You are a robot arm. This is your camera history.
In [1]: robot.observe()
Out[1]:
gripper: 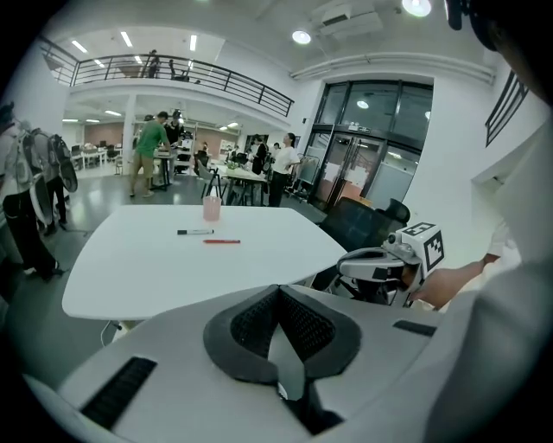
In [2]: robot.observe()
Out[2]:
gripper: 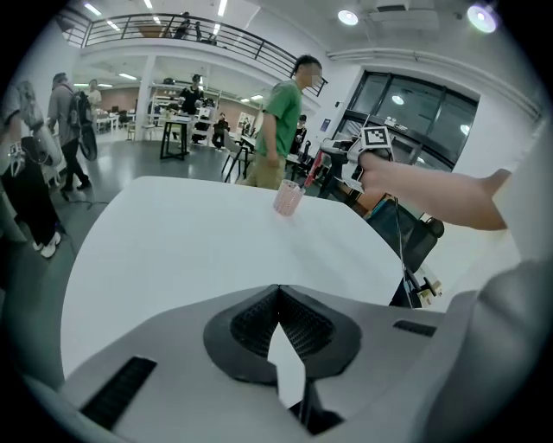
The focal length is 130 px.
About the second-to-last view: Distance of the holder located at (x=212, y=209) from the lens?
About 22.8 inches from the camera.
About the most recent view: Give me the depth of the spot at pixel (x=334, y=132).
Depth: 144.2 inches.
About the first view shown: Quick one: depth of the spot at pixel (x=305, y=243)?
I'd estimate 26.9 inches.
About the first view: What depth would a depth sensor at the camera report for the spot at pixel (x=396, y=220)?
Maybe 39.5 inches.
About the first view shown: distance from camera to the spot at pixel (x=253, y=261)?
About 18.4 inches from the camera.
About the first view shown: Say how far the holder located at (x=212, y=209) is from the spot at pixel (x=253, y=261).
Best guess: 12.7 inches.
